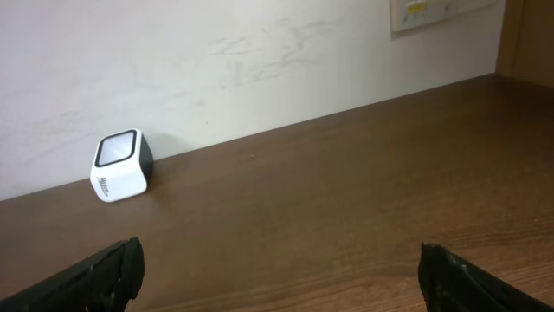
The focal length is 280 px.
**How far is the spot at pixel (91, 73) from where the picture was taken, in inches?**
About 21.3 in.

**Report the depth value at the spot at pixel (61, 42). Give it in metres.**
0.512 m or so.

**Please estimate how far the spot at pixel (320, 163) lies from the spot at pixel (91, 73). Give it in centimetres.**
Close to 47.1 cm.

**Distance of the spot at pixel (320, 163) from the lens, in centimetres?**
Around 47.1 cm.

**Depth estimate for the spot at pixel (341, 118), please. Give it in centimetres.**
About 60.9 cm.

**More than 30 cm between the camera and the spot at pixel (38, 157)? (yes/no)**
yes

